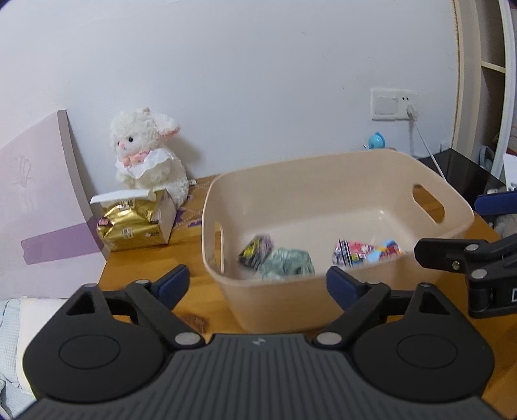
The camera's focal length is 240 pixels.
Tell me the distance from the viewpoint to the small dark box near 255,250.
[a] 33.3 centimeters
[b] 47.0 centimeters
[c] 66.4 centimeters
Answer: [a] 33.3 centimeters
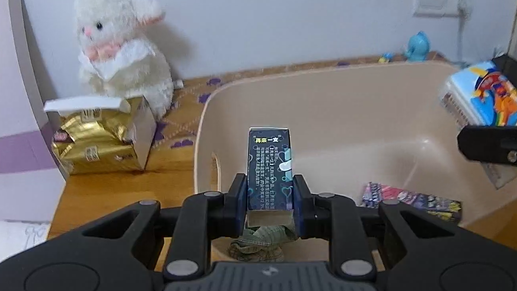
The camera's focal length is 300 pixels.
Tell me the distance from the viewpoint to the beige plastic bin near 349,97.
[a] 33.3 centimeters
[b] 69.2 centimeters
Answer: [a] 33.3 centimeters
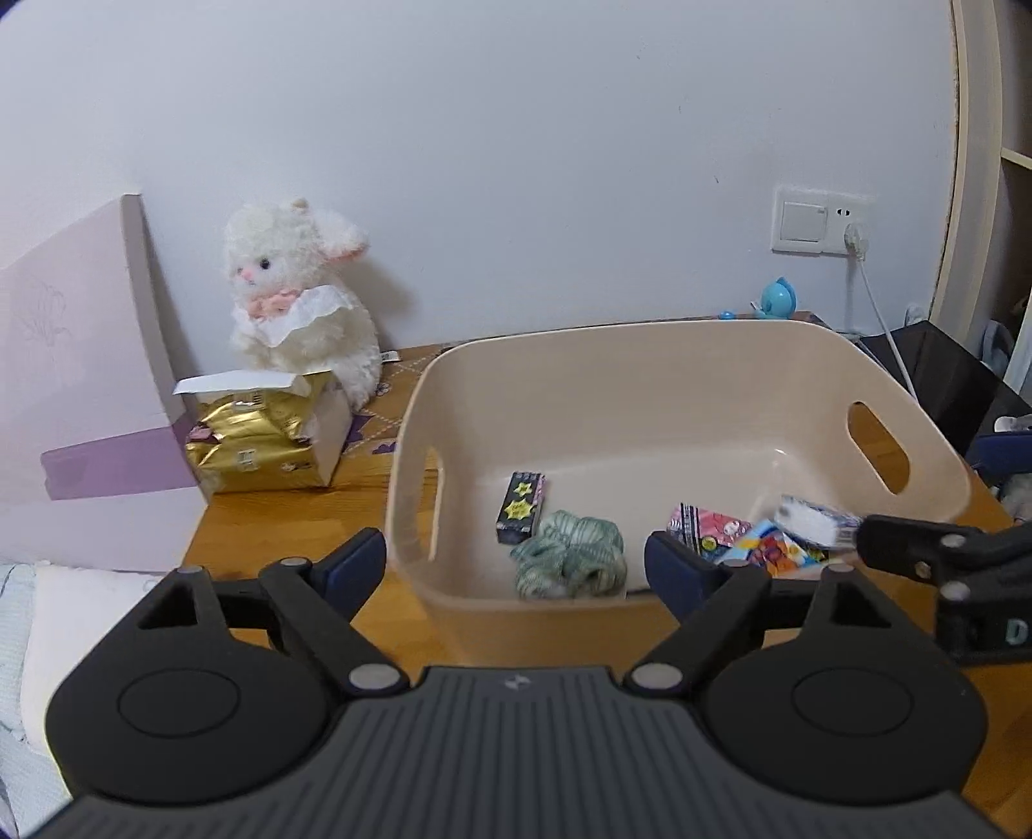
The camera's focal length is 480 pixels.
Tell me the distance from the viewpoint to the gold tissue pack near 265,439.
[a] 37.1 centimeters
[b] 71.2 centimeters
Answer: [a] 37.1 centimeters
